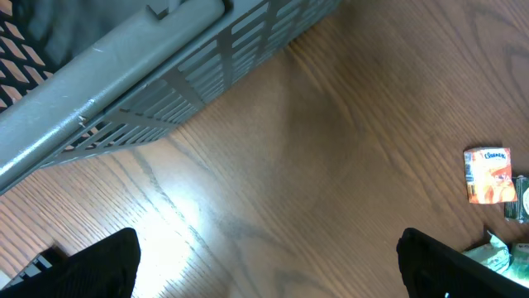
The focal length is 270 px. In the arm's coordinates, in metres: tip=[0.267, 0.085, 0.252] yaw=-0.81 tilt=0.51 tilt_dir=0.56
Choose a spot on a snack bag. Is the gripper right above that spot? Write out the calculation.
Snack bag: at (488, 161)
Going straight down, the gripper lands at: (243, 183)
Error right in the image ≈ 0.324 m
Error up in the image ≈ 0.031 m
Image right, in the arm's axes = (cos(yaw), sin(yaw)) = (cos(-0.81), sin(-0.81)) = (0.689, -0.724)
Image up, in the arm's axes = (-sin(yaw), cos(yaw)) = (0.724, 0.689)
Move = error right × image right + error up × image up = 0.324 × (0.689, -0.724) + 0.031 × (0.724, 0.689) = (0.246, -0.213) m
Goal = tip + move = (0.267, 0.085) + (0.246, -0.213) = (0.513, -0.128) m
Length of the move = √(0.246² + (-0.213)²) = 0.325 m
Lined up (within 0.02 m)? 0.325 ≥ 0.02, so no
